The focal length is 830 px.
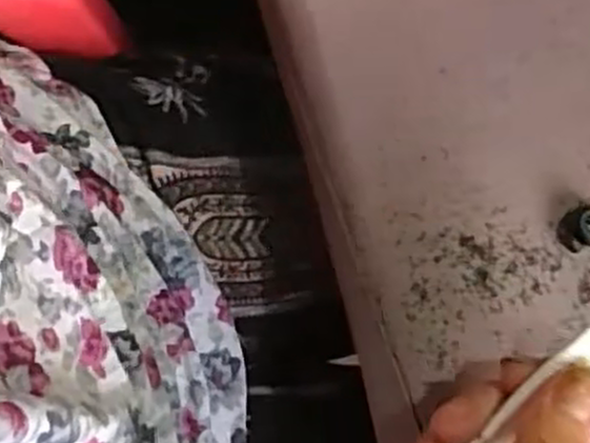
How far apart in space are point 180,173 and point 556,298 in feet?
0.616

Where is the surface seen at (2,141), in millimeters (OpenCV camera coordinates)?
(-117, -32, 335)

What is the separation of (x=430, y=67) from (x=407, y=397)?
131mm

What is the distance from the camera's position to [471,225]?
0.328m

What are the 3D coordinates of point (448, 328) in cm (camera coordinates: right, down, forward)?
(5.9, 4.1, 32.0)

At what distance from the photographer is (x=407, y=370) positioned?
0.318 meters

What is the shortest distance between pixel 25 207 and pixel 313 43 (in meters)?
0.132

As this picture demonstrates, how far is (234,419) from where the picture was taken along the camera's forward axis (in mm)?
415

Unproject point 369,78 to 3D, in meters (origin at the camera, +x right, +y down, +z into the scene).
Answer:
(0.030, -0.058, 0.337)

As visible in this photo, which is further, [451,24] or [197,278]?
[197,278]

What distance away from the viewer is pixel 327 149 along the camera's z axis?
33.8 centimetres

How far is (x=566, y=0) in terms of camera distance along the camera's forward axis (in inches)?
13.57

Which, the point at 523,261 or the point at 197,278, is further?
the point at 197,278

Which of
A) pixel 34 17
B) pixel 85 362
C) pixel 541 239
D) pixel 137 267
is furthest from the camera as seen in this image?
pixel 34 17

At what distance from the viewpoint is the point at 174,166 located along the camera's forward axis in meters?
0.409

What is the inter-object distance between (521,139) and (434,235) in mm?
53

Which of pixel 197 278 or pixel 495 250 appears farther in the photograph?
pixel 197 278

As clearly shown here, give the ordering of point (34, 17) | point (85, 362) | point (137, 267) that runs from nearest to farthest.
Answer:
point (85, 362), point (137, 267), point (34, 17)

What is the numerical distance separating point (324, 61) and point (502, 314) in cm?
12.4

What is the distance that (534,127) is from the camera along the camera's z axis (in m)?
0.334

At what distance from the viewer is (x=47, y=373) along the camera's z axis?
283 millimetres

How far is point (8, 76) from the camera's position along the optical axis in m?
0.383
